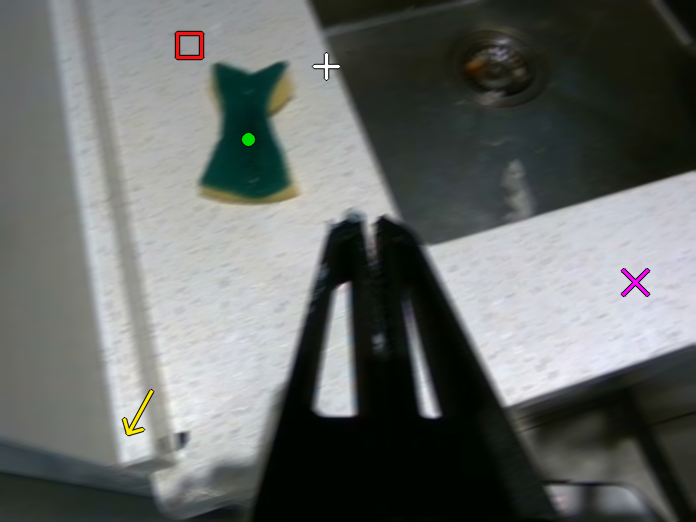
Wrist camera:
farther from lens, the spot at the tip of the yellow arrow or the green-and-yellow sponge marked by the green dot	the green-and-yellow sponge marked by the green dot
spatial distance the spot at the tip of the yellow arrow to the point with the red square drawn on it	24.5cm
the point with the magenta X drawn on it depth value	33.0cm
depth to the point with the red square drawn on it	36.5cm
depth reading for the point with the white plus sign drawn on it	37.4cm
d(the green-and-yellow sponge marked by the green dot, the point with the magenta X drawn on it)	23.2cm
